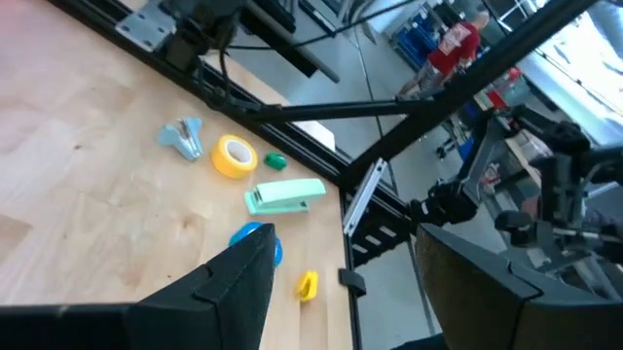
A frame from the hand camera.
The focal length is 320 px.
From this view, does the yellow tape roll appear wider than 24 millimetres? Yes or no?
Answer: Yes.
If the yellow tape roll seen at (232, 155) marks the destination, how far should the teal staple remover seen at (279, 197) travel left/right, up/down and forward/back as the camera sees it?
Answer: 67 millimetres to the left, 59 millimetres up, 11 millimetres forward.
